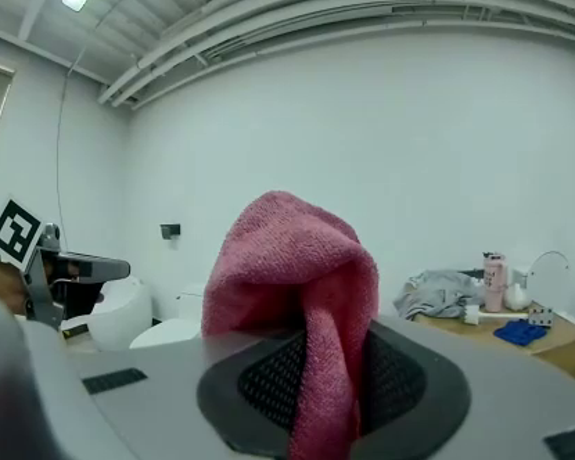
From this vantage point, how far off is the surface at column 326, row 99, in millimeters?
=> 1264 millimeters
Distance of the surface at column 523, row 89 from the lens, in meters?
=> 0.655 meters
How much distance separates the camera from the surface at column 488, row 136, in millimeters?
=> 829 millimeters
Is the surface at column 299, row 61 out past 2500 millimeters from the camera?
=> no
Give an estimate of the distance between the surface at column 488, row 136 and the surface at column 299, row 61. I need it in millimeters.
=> 1465 millimeters
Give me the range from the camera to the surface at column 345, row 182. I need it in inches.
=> 48.9 inches
